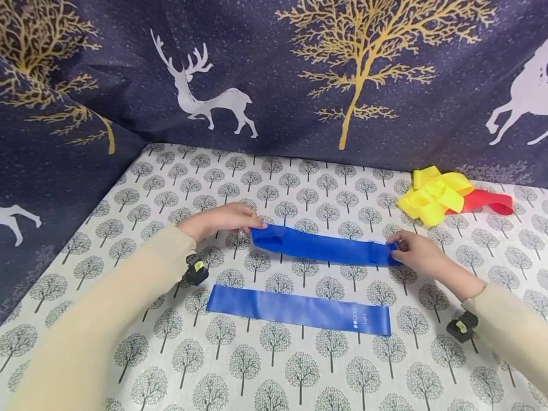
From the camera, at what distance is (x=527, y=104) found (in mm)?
451

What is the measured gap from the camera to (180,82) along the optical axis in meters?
0.485

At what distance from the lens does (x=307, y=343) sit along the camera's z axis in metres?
0.413

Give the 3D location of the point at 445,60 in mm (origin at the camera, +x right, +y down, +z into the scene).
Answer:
(245, -231, 372)

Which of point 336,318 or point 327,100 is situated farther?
point 327,100

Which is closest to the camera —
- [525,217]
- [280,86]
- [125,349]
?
[125,349]

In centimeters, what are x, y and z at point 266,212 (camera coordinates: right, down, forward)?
(-1.6, 1.7, 56.8)

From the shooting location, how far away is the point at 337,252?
0.501m

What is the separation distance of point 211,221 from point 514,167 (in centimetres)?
64.0

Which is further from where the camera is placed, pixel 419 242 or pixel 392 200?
pixel 392 200

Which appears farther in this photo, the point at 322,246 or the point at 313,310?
the point at 322,246

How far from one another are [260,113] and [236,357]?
48.2cm

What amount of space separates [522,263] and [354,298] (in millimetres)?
327

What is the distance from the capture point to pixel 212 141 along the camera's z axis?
0.655m

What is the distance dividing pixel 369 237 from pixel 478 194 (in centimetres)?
28.5

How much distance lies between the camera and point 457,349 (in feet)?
1.299

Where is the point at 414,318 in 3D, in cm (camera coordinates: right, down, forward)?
(23.1, 20.7, 42.8)

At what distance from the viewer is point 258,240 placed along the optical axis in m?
0.459

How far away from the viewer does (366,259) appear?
490 millimetres

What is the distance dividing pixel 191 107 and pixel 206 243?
0.291 m

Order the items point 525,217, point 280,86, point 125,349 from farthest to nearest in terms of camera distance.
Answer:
point 525,217, point 280,86, point 125,349

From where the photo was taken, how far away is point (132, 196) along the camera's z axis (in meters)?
0.606

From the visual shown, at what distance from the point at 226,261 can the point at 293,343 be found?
19.1cm
